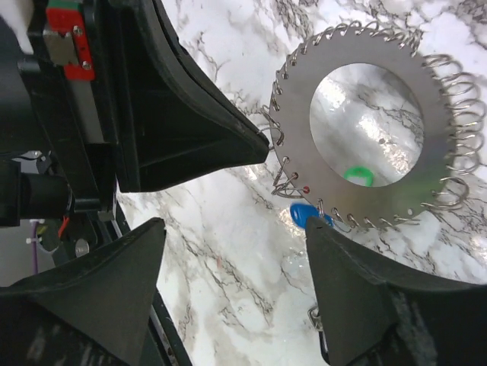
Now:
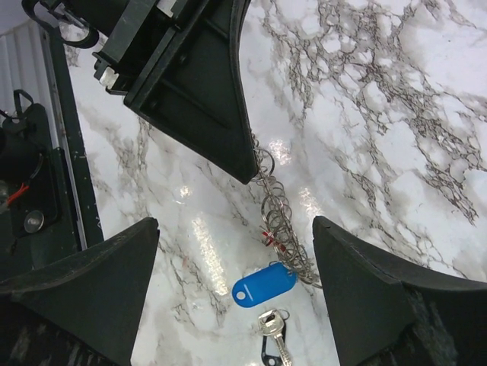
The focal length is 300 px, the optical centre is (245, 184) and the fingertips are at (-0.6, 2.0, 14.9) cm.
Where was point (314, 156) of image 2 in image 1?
[331, 103]
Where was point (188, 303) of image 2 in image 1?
[232, 305]
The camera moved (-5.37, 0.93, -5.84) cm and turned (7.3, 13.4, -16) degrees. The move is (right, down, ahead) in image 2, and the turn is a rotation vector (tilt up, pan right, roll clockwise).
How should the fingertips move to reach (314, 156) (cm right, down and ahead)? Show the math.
Match in image 1: (331, 103)
Lens distortion: small
With the camera's turn undone = (331, 103) rotated by (-7.3, -13.4, 16) degrees = (271, 161)
Disparity in x = 271 - 314 = -43 px
Pixels from centre = 271 - 245 = 26 px
Depth = (focal length × move right - pixels from centre × move ahead) / disparity = (300 × (-5.37) - 26 × (-5.84)) / (-43) = (-1611 - (-151.84)) / (-43) = -1459.16 / (-43) = 33.9 cm
Right of the camera = (x - centre x) × depth / focal length = (314 - 245) × 33.9 / 300 = 7.8 cm
Down from the camera = (y - centre y) × depth / focal length = (156 - 184) × 33.9 / 300 = -3.2 cm
From the fingertips = (right, down, depth) - fingertips = (7.8, -3.2, 33.9) - (-0.6, 2.0, 14.9) = (8.4, -5.2, 19.0) cm
Is that point where the fingertips would close? no
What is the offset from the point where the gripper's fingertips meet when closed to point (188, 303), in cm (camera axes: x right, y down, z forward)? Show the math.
Match in image 1: (232, 305)
Lens distortion: small
With the camera's turn undone = (232, 305) rotated by (-7.3, -13.4, 16) degrees = (114, 340)
Disparity in x = 114 - 188 = -74 px
Pixels from centre = 114 - 245 = -131 px
Depth = (focal length × move right - pixels from centre × move ahead) / disparity = (300 × (-5.37) - (-131) × (-5.84)) / (-74) = (-1611 - 765.04) / (-74) = -2376.04 / (-74) = 32.1 cm
Right of the camera = (x - centre x) × depth / focal length = (188 - 245) × 32.1 / 300 = -6.1 cm
Down from the camera = (y - centre y) × depth / focal length = (303 - 184) × 32.1 / 300 = 12.7 cm
From the fingertips = (right, down, depth) - fingertips = (-6.1, 12.7, 32.1) - (-0.6, 2.0, 14.9) = (-5.5, 10.7, 17.2) cm
Is that point where the fingertips would close? no
